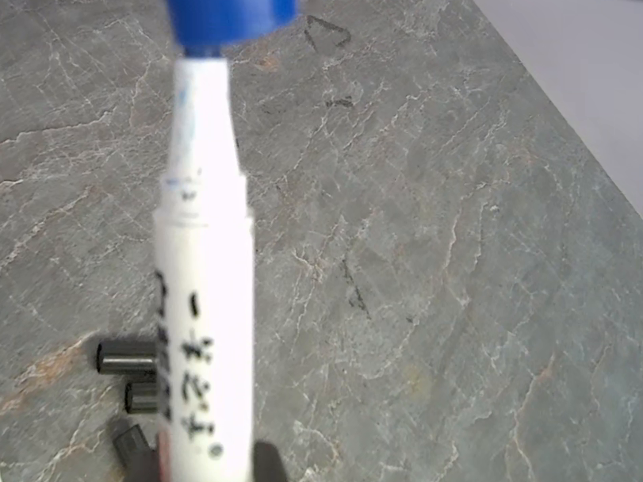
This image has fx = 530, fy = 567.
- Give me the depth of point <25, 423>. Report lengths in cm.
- Looks like 21 centimeters.
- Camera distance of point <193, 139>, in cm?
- Estimated at 5 centimeters.
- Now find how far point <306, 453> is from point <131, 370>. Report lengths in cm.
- approx 10 centimeters
